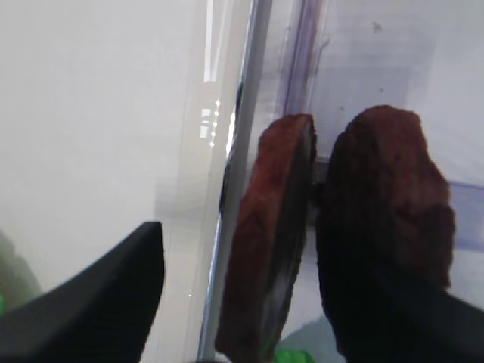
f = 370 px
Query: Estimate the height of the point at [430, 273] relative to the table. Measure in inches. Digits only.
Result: 3.8
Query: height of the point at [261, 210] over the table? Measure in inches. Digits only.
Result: 3.3
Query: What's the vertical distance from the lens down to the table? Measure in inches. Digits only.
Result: 7.2
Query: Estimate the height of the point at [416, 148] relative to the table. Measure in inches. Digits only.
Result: 3.0
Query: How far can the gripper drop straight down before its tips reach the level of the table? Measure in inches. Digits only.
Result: 2.6
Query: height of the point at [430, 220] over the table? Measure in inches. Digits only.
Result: 3.7
